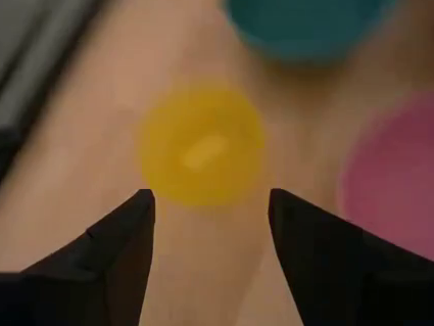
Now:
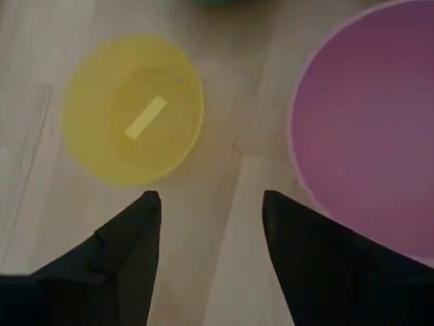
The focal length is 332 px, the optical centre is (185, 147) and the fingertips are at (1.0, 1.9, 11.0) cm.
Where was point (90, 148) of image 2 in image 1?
[151, 168]
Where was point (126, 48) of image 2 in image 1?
[201, 91]
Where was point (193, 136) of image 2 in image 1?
[247, 177]
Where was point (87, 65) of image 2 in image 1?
[165, 99]
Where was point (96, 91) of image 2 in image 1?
[167, 122]
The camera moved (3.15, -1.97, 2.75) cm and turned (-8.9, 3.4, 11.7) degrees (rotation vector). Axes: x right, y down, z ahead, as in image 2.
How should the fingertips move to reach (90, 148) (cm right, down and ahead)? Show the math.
In image 1: (151, 168)
Lens distortion: small
Corrected for the turn = (151, 168) rotated by (8.9, -3.4, -11.7) degrees = (131, 125)
Parallax in x = 131 - 90 = 41 px
Pixels from centre = 131 - 185 = -54 px
Depth = (focal length × move right - pixels from centre × move ahead) / parallax = (332 × 3.15 - (-54) × 2.75) / 41 = (1045.8 - (-148.5)) / 41 = 1194.3 / 41 = 29.1 cm
Right of the camera = (x - centre x) × depth / focal length = (90 - 185) × 29.1 / 332 = -8.3 cm
Down from the camera = (y - centre y) × depth / focal length = (148 - 147) × 29.1 / 332 = 0.1 cm
From the fingertips = (right, down, depth) - fingertips = (-8.3, 0.1, 29.1) - (1.0, 1.9, 11.0) = (-9.3, -1.8, 18.1) cm
Is that point where the fingertips would close? no
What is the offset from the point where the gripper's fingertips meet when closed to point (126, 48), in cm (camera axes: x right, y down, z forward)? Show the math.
In image 1: (201, 91)
Lens distortion: small
Corrected for the turn = (201, 91) rotated by (8.9, -3.4, -11.7) degrees = (164, 36)
Parallax in x = 164 - 126 = 38 px
Pixels from centre = 164 - 185 = -21 px
Depth = (focal length × move right - pixels from centre × move ahead) / parallax = (332 × 3.15 - (-21) × 2.75) / 38 = (1045.8 - (-57.75)) / 38 = 1103.55 / 38 = 29.0 cm
Right of the camera = (x - centre x) × depth / focal length = (126 - 185) × 29.0 / 332 = -5.2 cm
Down from the camera = (y - centre y) × depth / focal length = (48 - 147) × 29.0 / 332 = -8.6 cm
From the fingertips = (right, down, depth) - fingertips = (-5.2, -8.6, 29.0) - (1.0, 1.9, 11.0) = (-6.2, -10.5, 18.0) cm
Is that point where the fingertips would close? no
